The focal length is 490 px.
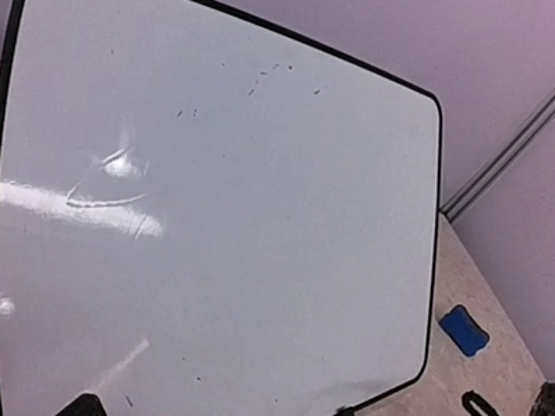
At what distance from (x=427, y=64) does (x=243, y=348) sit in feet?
1.879

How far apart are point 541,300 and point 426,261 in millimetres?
498

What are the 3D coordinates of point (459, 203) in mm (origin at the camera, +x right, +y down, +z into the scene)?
(386, -8, 1000)

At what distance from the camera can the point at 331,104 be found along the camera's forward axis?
0.361 meters

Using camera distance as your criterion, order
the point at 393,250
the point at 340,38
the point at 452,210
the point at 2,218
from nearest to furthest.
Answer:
the point at 2,218, the point at 393,250, the point at 340,38, the point at 452,210

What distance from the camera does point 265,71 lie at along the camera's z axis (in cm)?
31.5

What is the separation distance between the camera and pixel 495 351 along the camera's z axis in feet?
2.224

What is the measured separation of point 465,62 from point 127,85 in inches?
25.30

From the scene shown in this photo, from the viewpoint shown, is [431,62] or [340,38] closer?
[340,38]

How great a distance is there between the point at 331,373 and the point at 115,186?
231 mm

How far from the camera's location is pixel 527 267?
2.825ft

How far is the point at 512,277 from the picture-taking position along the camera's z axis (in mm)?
882

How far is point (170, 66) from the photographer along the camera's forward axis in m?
0.265

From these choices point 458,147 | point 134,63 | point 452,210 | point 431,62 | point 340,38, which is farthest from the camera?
point 452,210

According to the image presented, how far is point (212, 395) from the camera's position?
0.972ft

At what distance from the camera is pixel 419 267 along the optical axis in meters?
0.470

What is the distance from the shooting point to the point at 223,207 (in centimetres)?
29.8

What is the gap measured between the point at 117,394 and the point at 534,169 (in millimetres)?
892

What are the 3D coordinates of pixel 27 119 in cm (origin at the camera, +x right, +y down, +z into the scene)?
(-11.9, -4.0, 21.1)

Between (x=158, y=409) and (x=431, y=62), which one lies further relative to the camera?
(x=431, y=62)

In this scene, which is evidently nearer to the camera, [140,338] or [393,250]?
[140,338]

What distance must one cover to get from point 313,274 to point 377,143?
12.8 cm

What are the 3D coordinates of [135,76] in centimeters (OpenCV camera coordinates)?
(-7.6, -6.9, 25.0)
